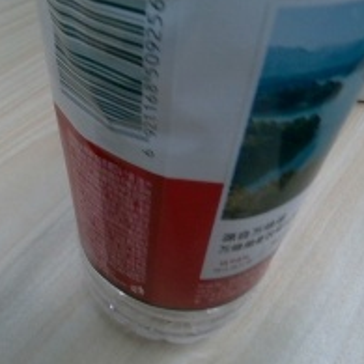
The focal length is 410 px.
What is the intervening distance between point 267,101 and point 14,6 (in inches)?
10.48

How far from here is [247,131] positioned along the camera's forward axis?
0.064m

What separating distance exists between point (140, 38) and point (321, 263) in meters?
0.140

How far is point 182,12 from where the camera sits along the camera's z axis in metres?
0.050

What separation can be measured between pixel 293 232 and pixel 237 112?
0.413 feet

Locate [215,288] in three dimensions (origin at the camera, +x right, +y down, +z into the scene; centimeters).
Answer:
(0.8, 2.7, 10.3)

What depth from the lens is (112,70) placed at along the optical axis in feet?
0.197

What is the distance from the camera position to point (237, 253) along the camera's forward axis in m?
0.091

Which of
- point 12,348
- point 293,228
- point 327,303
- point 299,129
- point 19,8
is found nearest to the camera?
point 299,129

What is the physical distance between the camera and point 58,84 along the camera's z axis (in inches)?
2.89

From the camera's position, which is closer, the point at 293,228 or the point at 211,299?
the point at 211,299

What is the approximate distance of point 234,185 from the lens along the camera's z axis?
0.073m

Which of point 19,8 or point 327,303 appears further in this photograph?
point 19,8

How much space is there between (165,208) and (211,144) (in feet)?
0.061

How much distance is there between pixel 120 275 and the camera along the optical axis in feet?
0.347

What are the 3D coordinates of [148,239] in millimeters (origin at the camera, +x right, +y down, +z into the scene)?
(-7, 13, 87)

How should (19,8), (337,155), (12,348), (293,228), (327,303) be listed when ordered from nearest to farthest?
(12,348)
(327,303)
(293,228)
(337,155)
(19,8)

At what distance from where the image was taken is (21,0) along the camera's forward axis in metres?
0.272

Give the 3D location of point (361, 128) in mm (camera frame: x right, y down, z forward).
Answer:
(93, -28, 224)

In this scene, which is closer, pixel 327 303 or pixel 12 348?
pixel 12 348

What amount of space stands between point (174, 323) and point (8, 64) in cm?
18.4

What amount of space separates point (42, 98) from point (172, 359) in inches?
5.87

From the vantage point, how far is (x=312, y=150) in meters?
0.073
